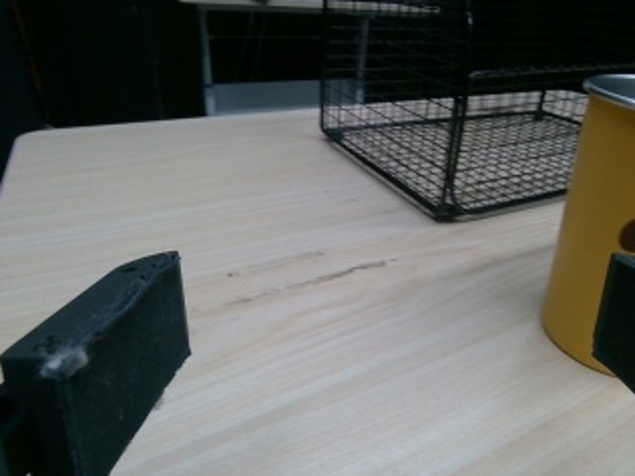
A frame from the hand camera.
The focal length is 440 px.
### So how far away from us is the point at (207, 410) in this picture? Round it.
7 inches.

### Depth to the point at (75, 276), please. Round it.
10 inches.

### Measure the straight-line distance from the point at (207, 410) to the point at (360, 161). Round it.
11 inches.

### depth from camera for the point at (376, 147)
Round it.
17 inches.

### Check whether the distance from the camera to the point at (453, 410) is below 15 inches. Yes or no?
Yes.

### How much farther into the scene does the point at (360, 161) lie than the point at (65, 207)? Round it.
3 inches.

### I need the actual distance from the point at (75, 276) to the point at (376, 147), not the on-screen one. Round it.
11 inches.

